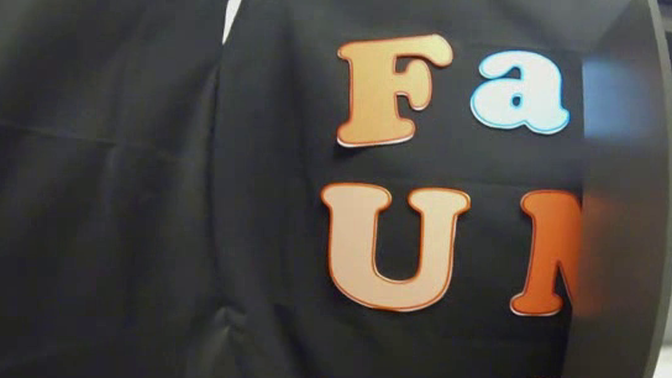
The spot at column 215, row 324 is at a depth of 87.0 centimeters.
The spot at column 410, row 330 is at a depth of 84.9 centimeters.
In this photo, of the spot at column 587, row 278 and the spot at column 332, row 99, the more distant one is the spot at column 332, row 99.
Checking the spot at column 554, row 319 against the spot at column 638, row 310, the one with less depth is the spot at column 638, row 310.
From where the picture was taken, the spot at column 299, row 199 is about 96.0 centimeters away.
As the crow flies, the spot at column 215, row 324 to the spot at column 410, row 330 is 46.7 centimeters.
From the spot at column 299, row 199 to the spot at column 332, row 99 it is 28.6 centimeters.
